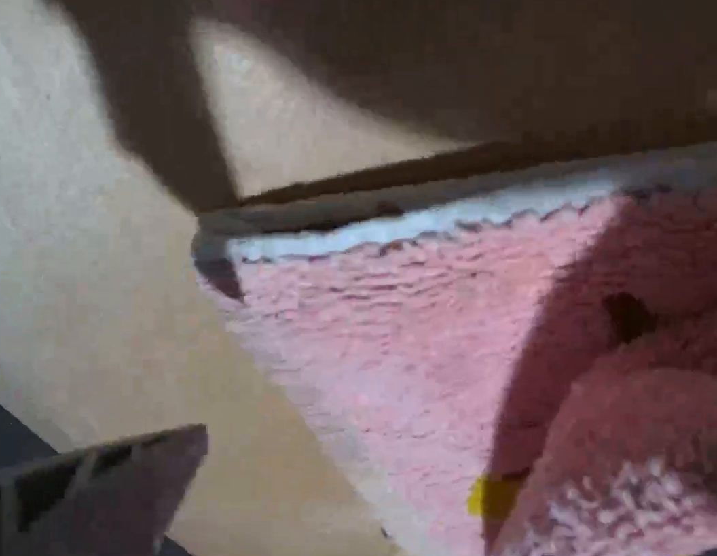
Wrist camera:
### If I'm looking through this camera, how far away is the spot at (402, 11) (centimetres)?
Around 10.0 cm.

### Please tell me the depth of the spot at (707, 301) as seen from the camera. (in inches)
It's 4.4 in away.

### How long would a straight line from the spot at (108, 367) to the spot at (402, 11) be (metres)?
I get 0.156 m.

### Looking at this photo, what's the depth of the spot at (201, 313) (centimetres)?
The depth is 17.5 cm.

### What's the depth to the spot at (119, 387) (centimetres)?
About 22.0 cm from the camera.

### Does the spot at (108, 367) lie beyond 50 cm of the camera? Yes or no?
no

